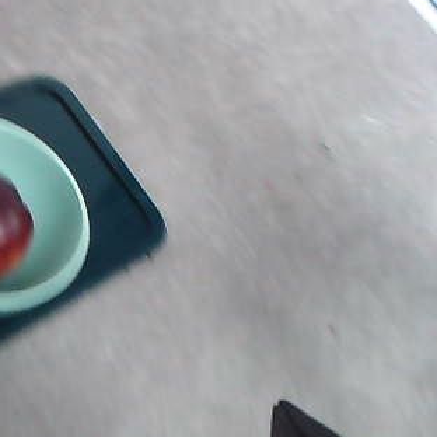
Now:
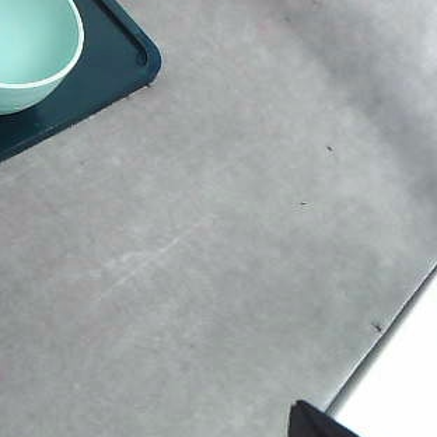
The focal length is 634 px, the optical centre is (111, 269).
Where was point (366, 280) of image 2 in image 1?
out of view
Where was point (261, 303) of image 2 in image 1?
out of view
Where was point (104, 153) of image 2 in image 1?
[97, 342]
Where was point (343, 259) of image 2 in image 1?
out of view
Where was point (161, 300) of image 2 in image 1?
out of view
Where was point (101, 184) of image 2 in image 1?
[91, 380]
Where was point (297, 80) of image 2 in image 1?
[304, 249]
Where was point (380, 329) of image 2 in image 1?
out of view
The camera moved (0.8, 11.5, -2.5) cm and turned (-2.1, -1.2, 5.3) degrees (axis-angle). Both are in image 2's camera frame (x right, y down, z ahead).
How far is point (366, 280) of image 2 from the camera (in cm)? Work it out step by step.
Same point in image 1: out of view, so can't triangulate
Depth by eye: about 48.1 cm
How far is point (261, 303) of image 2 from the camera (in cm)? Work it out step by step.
Same point in image 1: out of view, so can't triangulate
Depth by eye: about 43.5 cm
